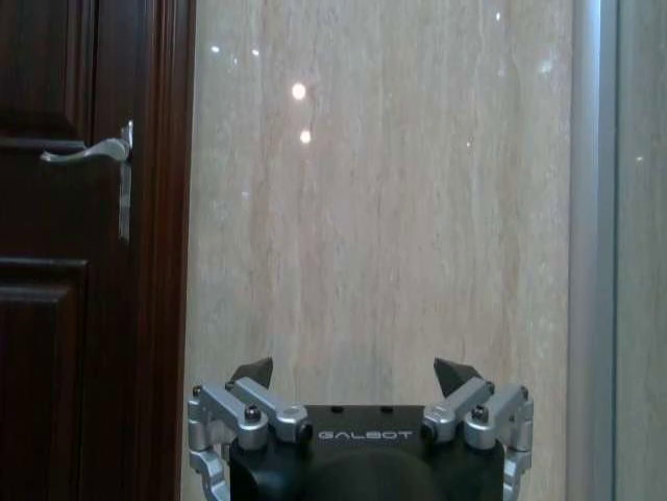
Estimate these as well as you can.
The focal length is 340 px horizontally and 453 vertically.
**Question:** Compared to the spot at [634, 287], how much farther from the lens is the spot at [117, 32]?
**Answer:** Depth difference is 0.113 meters.

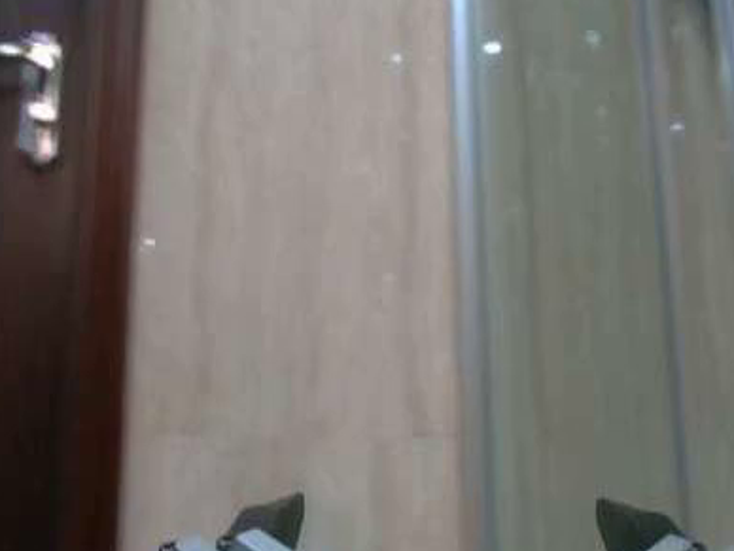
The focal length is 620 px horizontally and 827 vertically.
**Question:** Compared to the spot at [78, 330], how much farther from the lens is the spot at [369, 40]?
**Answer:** Depth difference is 0.283 meters.

